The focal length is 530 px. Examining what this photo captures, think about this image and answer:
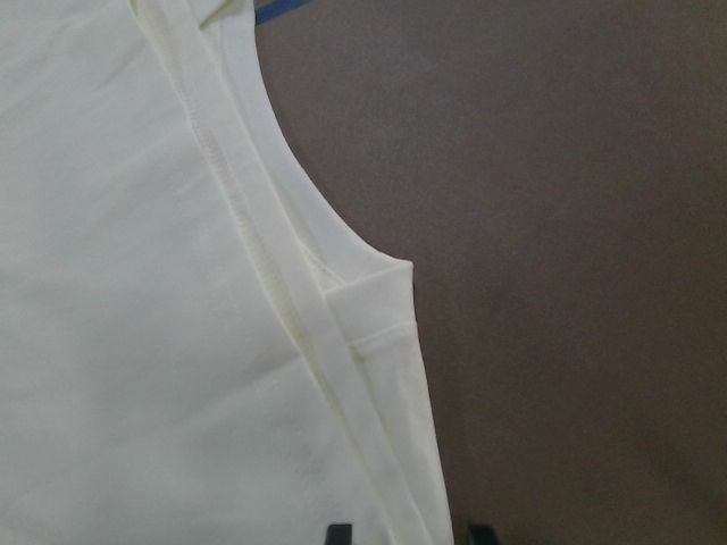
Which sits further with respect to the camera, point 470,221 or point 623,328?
point 470,221

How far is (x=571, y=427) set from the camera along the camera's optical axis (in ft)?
0.537

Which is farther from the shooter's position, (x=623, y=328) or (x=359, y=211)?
(x=359, y=211)

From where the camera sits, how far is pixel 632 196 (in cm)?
19.1

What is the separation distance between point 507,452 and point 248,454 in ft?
0.271

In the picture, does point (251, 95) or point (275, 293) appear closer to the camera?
point (275, 293)

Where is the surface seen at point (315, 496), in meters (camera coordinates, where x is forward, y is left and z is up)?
(0.163, 0.015, -0.070)

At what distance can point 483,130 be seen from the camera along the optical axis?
0.211m

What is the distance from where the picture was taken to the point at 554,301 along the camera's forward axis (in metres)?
0.180

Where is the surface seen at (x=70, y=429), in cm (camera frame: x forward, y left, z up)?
(18.2, 10.2, -5.5)

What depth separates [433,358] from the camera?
0.178m

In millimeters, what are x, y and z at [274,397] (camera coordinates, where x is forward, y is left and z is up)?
(176, 30, -43)

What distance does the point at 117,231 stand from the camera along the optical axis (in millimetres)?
211

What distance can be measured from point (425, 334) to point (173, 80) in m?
0.165

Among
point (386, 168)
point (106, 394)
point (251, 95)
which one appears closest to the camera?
point (106, 394)

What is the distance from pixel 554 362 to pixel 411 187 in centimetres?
8.3

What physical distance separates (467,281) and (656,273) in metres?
0.063

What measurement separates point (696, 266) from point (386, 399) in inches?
4.50

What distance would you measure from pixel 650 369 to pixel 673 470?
30mm

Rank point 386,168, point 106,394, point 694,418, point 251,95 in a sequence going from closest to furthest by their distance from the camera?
point 694,418, point 106,394, point 386,168, point 251,95

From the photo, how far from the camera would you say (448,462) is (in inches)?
6.48

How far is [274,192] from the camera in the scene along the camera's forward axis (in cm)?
20.9

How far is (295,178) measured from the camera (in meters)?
0.212
